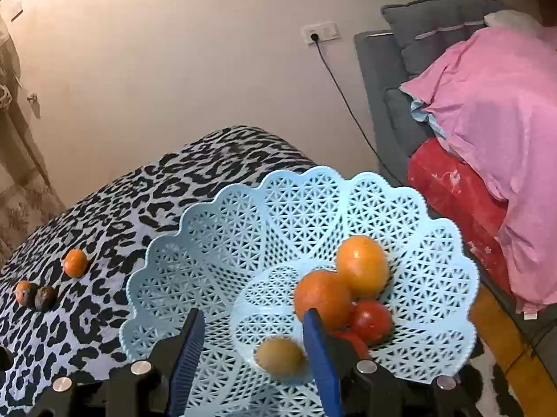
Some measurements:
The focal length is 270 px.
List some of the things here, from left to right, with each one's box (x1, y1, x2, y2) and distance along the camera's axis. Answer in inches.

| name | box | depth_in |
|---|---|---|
| orange fruit | [14, 280, 30, 305] | 12.6 |
| brown kiwi | [34, 285, 57, 311] | 11.8 |
| orange fruit | [62, 249, 88, 278] | 12.7 |
| orange fruit | [294, 270, 352, 330] | 6.0 |
| white wall socket | [301, 21, 340, 44] | 37.4 |
| red tomato | [333, 330, 369, 359] | 5.2 |
| orange fruit | [336, 235, 390, 297] | 6.7 |
| red tomato | [350, 300, 393, 346] | 5.8 |
| gray cushion | [384, 88, 434, 156] | 39.7 |

